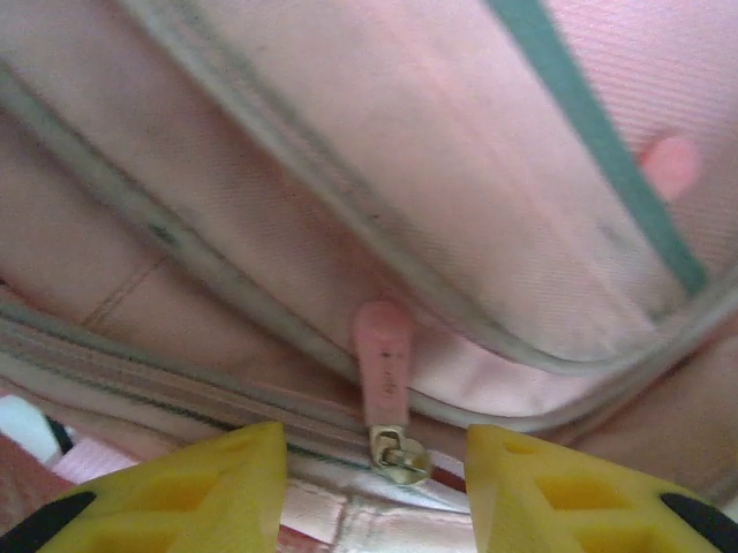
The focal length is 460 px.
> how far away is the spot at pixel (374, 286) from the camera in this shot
About 4.1 inches
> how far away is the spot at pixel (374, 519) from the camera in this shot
About 4.1 inches
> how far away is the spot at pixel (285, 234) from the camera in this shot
About 3.8 inches
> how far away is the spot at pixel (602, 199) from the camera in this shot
About 4.1 inches
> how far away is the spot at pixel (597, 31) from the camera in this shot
About 3.8 inches
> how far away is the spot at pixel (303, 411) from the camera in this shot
About 4.0 inches
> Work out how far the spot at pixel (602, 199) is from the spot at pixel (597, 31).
About 1.4 inches
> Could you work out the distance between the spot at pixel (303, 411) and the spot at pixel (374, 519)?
About 1.2 inches
